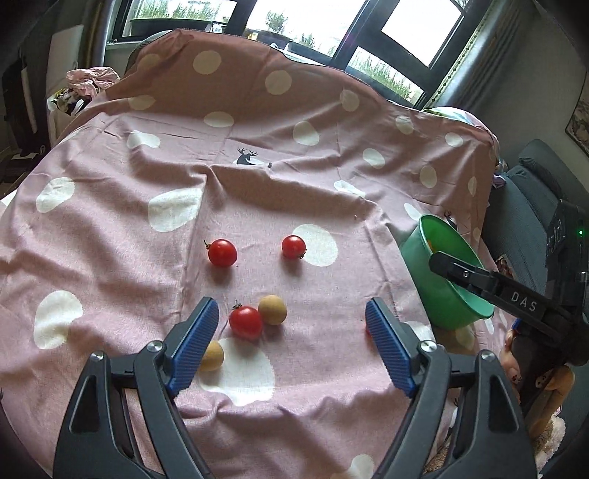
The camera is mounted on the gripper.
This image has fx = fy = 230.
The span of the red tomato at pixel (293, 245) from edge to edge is 28 millimetres.
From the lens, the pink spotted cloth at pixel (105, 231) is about 173 millimetres away.
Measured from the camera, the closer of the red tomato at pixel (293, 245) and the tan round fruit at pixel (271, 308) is the tan round fruit.
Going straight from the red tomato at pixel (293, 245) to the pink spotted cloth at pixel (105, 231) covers 213 millimetres.
